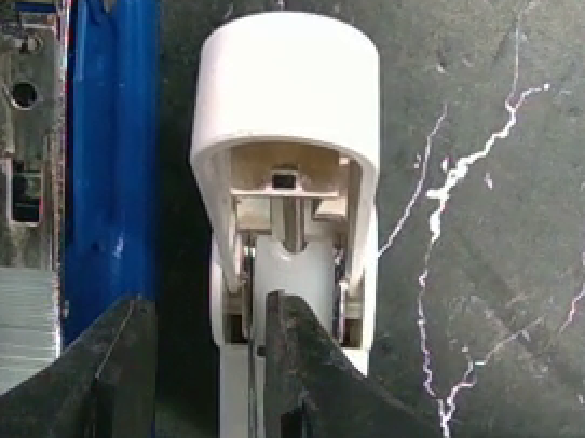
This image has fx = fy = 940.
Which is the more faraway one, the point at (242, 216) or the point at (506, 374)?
The point at (506, 374).
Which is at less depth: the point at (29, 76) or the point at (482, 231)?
The point at (29, 76).
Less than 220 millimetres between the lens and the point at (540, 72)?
Yes.
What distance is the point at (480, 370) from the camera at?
181 millimetres.
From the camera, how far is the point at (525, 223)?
174 millimetres.
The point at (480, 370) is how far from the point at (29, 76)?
100 millimetres.
